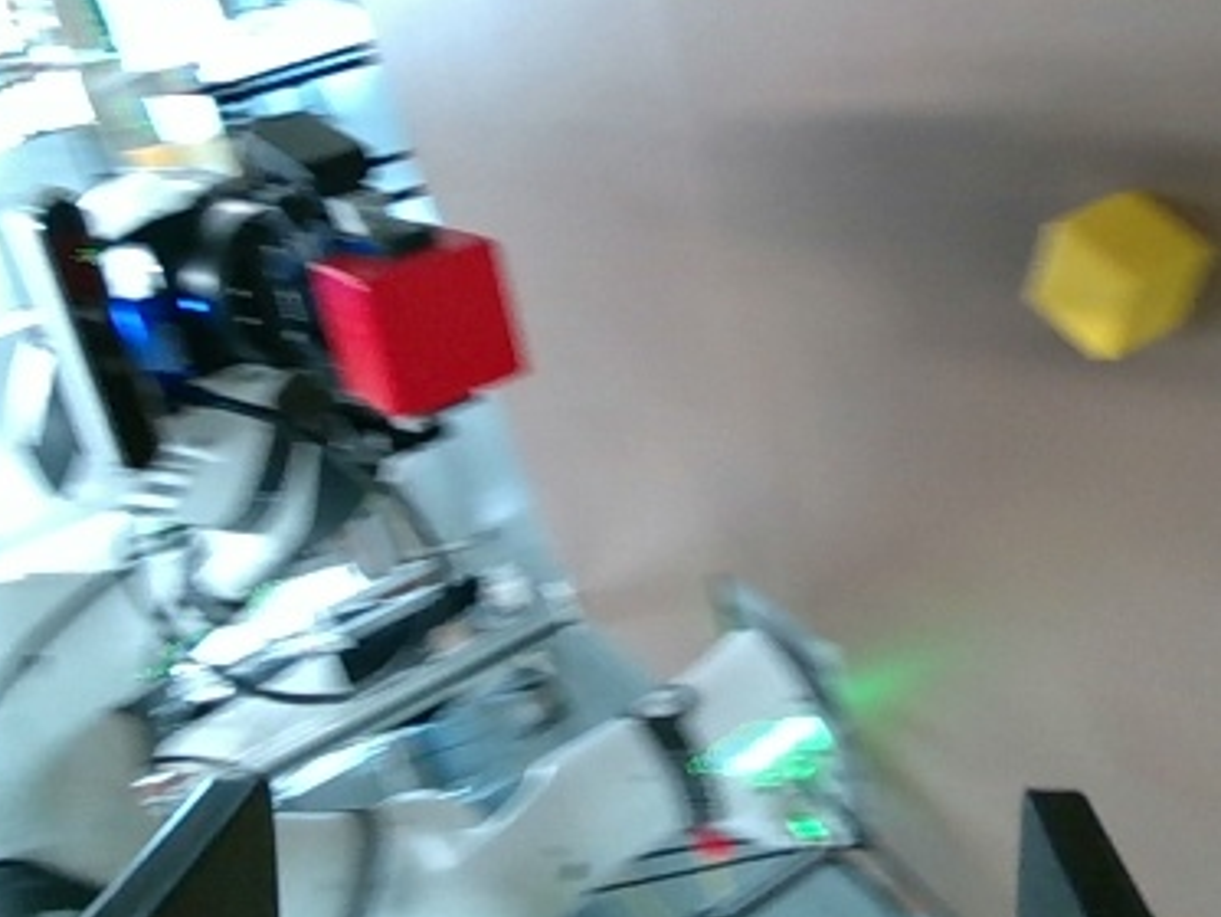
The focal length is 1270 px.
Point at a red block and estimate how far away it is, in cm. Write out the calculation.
Position in the image: (420, 332)
Opposite edges: (400, 257), (440, 410)
Size in pixels = sqrt((440 - 400)^2 + (410 - 257)^2) = 158 px
True size ≈ 5.3 cm
Depth = focal length * true size / size in pixels = 1270 * 5.3 / 158 = 42.6 cm
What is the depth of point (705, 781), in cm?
117.3
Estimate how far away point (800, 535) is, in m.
1.046
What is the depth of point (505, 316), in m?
0.439
